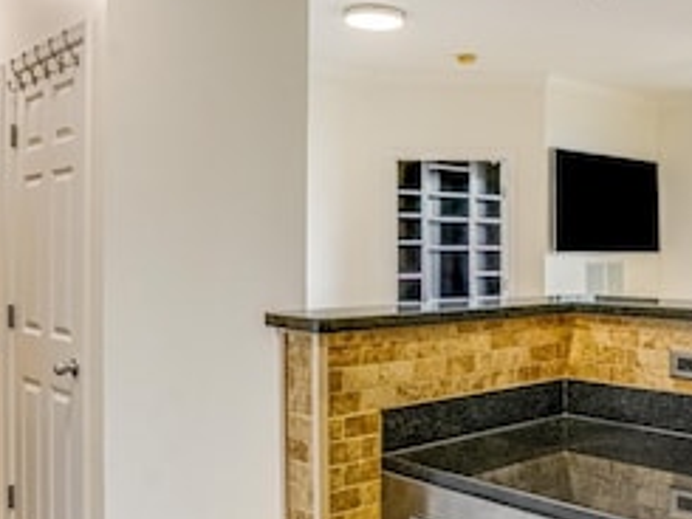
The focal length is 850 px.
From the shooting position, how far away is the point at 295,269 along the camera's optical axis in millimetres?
3320

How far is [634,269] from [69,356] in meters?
5.52

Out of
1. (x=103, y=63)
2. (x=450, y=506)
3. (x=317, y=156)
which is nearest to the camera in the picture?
(x=450, y=506)

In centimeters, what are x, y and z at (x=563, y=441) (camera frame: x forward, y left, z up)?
(191, -51, -42)

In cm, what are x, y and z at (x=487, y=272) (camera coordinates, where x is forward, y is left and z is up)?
(691, -119, -11)

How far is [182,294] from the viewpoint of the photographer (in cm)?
310

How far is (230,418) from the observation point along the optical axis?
10.5ft

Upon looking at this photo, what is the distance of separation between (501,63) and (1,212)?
3651 millimetres

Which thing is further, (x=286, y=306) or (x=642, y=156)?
(x=642, y=156)

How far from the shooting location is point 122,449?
299cm

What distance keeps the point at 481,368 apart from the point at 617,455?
1.29 feet

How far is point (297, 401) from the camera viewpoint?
1.86 m

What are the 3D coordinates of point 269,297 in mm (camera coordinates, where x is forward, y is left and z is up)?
(3282, 256, -142)

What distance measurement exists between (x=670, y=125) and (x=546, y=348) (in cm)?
608

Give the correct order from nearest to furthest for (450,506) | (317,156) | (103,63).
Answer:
(450,506)
(103,63)
(317,156)

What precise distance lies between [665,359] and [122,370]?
1807 millimetres

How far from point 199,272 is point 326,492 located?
1491 mm

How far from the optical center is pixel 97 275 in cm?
299

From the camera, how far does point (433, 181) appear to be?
683 cm

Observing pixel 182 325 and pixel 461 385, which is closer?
pixel 461 385

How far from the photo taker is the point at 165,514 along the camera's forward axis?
3.09 metres

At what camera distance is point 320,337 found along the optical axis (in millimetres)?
1778

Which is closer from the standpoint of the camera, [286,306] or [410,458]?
[410,458]
